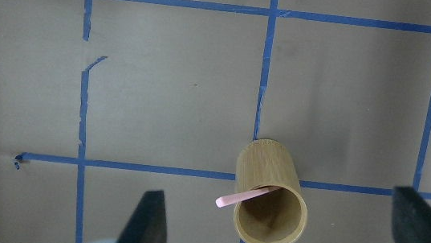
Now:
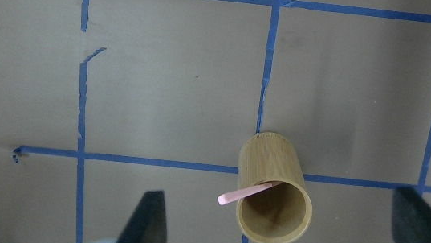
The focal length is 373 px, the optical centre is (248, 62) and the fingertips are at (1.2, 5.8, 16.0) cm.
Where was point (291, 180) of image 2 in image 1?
[287, 185]
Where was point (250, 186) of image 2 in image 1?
[247, 190]
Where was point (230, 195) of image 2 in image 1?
[228, 198]
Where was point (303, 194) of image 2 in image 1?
[299, 199]
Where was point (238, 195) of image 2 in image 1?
[236, 199]
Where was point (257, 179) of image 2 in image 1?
[254, 184]
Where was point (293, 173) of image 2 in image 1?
[289, 178]
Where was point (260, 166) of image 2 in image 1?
[257, 172]
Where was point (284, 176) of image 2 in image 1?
[280, 181]
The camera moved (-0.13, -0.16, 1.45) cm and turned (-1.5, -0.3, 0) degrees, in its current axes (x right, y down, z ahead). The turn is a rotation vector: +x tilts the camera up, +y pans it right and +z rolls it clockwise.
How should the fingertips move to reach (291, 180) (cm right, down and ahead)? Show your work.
In image 1: (287, 185)
Lens distortion: small
Without the rotation = (287, 185) rotated by (1.5, 0.3, 0) degrees = (289, 174)
Parallax in y = 174 - 180 = -6 px, too small to triangulate
Estimated depth ≈ 39.3 cm
Right of the camera = (x - centre x) * depth / focal length = (291 - 248) * 39.3 / 373 = 4.5 cm
Down from the camera = (y - centre y) * depth / focal length = (180 - 62) * 39.3 / 373 = 12.4 cm
Offset = (right, down, depth) - fingertips = (4.5, 12.4, 39.3) - (1.2, 5.8, 16.0) = (3.3, 6.6, 23.3) cm
Would closing now pinch that exact spot? no
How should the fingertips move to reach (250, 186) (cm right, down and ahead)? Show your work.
In image 1: (247, 190)
Lens distortion: small
Without the rotation = (247, 190) rotated by (1.5, 0.3, 0) degrees = (249, 179)
Parallax in y = 179 - 186 = -7 px, too small to triangulate
Estimated depth ≈ 39.2 cm
Right of the camera = (x - centre x) * depth / focal length = (250 - 248) * 39.2 / 373 = 0.2 cm
Down from the camera = (y - centre y) * depth / focal length = (186 - 62) * 39.2 / 373 = 13.0 cm
Offset = (right, down, depth) - fingertips = (0.2, 13.0, 39.2) - (1.2, 5.8, 16.0) = (-1.0, 7.2, 23.2) cm
Would closing now pinch that exact spot? no
